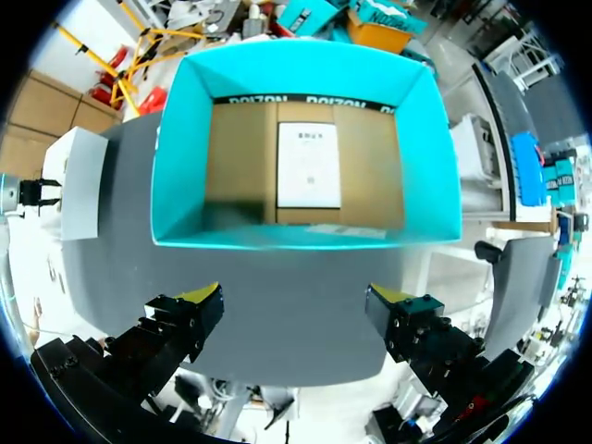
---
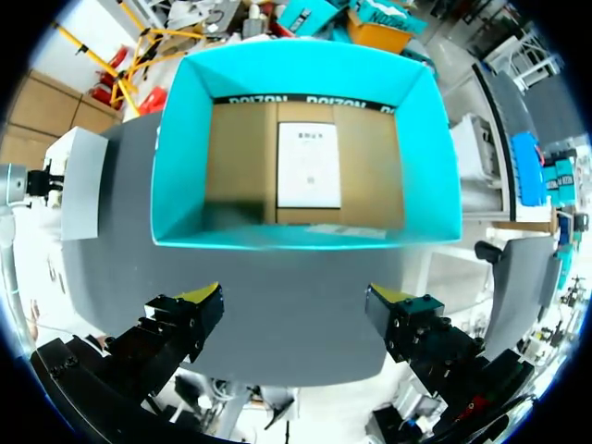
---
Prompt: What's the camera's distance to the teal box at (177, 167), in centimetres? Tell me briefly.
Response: Roughly 24.0 centimetres.

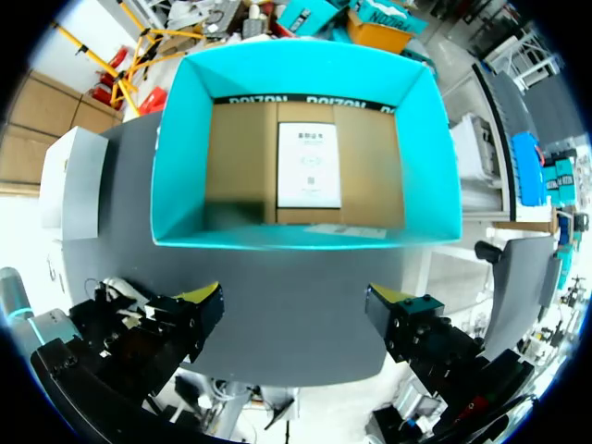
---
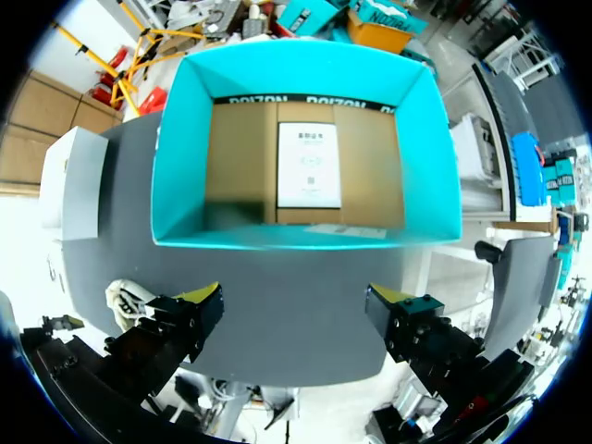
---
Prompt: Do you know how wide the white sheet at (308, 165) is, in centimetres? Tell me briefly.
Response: Just about 11.2 centimetres.

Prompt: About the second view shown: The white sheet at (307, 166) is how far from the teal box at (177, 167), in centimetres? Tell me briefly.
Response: Just about 22.1 centimetres.

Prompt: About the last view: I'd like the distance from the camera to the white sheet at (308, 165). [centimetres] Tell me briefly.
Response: About 34.6 centimetres from the camera.

